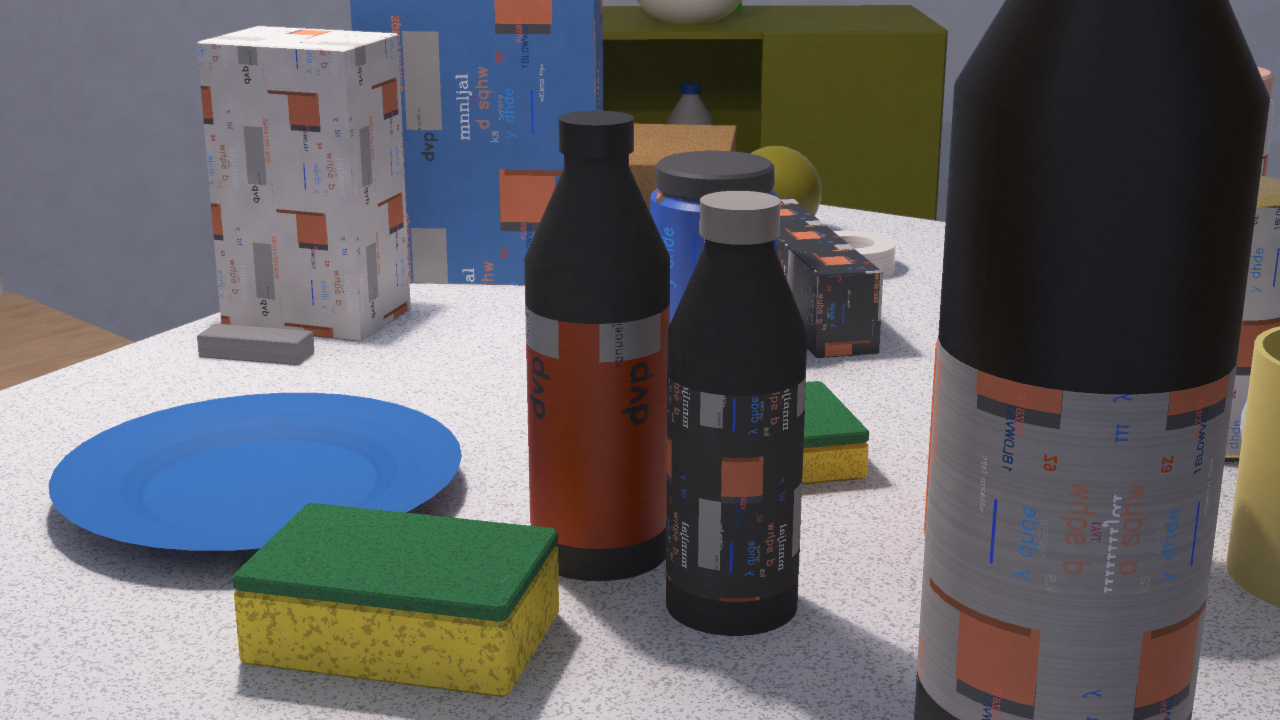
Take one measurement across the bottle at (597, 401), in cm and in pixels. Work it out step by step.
Real size ≈ 19.4 cm
Edges: (597, 111), (597, 580)
Size in the image = 580 - 111 = 469 px
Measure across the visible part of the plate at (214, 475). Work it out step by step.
Real size ≈ 18.6 cm
Edges: (49, 495), (459, 447)
Size in the image = √((459 - 49)² + (495 - 447)²) = 413 px
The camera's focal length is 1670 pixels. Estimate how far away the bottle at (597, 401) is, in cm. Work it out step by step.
Distance = focal length × real size / size in the image = 1670 × 19.4 / 469 = 69.1 cm
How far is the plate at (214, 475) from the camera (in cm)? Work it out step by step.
Distance = focal length × real size / size in the image = 1670 × 18.6 / 413 = 75.2 cm
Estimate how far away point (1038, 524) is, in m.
0.483
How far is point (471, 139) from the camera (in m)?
1.068
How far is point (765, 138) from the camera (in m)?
2.380
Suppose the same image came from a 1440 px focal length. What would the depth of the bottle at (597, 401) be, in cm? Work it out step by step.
Distance = focal length × real size / size in the image = 1440 × 19.4 / 469 = 59.6 cm
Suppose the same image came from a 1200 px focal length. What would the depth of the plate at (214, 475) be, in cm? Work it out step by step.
Distance = focal length × real size / size in the image = 1200 × 18.6 / 413 = 54.0 cm
